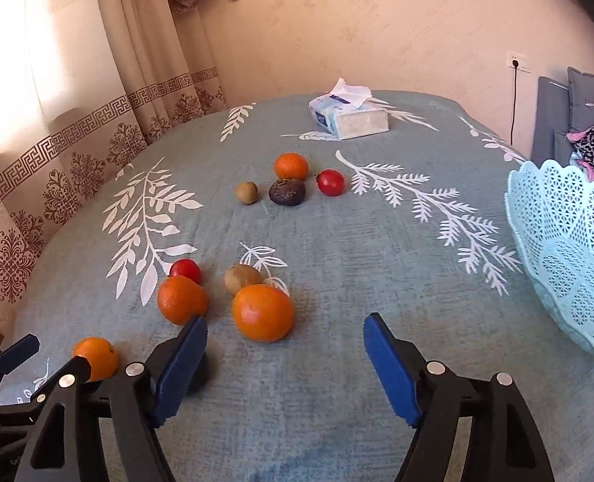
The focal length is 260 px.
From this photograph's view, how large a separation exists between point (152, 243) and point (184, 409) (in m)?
0.202

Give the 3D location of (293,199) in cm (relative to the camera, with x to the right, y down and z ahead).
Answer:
(-0.4, -4.3, 26.4)

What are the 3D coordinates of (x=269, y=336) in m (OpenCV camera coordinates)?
(-0.017, 0.059, 0.150)

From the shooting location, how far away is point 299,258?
214 mm

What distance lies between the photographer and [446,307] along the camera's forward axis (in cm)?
15.4

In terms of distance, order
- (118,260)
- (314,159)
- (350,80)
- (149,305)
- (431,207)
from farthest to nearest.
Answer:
1. (350,80)
2. (314,159)
3. (118,260)
4. (431,207)
5. (149,305)

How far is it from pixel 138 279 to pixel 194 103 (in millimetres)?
774

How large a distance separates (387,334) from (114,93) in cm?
75.3

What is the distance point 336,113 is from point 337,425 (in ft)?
1.226

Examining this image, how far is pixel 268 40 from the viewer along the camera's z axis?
0.890m

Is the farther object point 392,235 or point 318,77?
point 318,77

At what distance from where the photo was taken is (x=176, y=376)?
73 mm

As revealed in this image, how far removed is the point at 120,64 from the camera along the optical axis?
17.51 inches

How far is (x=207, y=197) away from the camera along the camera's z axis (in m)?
0.317

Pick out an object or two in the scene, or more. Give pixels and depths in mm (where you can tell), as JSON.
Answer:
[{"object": "tissue box", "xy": [349, 117], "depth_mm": 352}, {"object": "pale blue lace basket", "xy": [571, 253]}, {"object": "orange", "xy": [262, 312], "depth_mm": 150}]

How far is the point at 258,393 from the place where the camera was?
13.4 centimetres

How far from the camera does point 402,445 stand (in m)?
0.095

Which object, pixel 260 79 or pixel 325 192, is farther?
pixel 260 79
